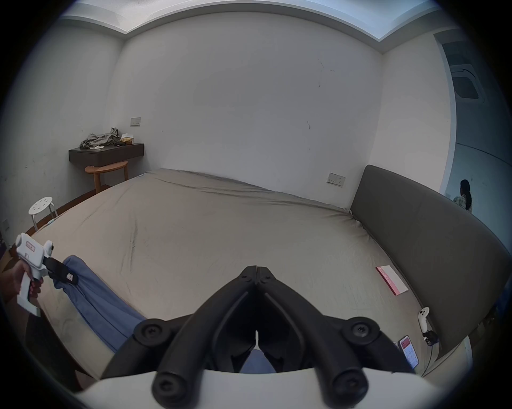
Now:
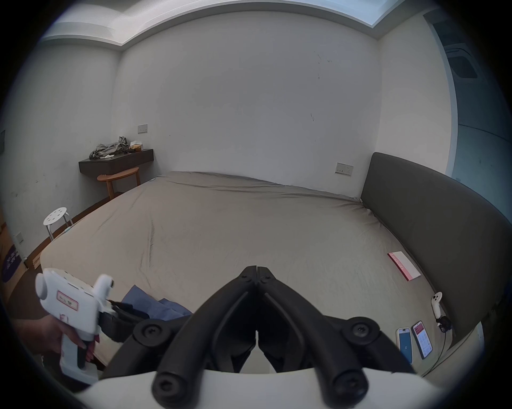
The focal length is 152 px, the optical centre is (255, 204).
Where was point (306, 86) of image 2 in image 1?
[306, 93]
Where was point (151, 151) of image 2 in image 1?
[142, 145]
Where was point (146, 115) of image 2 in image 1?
[140, 108]
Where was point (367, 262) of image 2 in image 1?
[355, 276]
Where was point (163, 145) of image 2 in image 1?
[154, 140]
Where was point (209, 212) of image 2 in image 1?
[195, 215]
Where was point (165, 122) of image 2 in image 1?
[159, 117]
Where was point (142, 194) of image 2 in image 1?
[128, 190]
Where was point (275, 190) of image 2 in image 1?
[265, 196]
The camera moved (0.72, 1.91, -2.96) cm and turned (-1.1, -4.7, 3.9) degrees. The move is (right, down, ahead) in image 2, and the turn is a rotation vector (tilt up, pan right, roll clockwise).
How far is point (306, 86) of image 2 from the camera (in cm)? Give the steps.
In image 1: (306, 93)
Lens distortion: too large to triangulate
Estimated depth ≈ 99.1 cm
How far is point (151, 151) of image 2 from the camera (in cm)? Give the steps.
In image 1: (142, 145)
Lens distortion: too large to triangulate
Estimated depth ≈ 139.1 cm
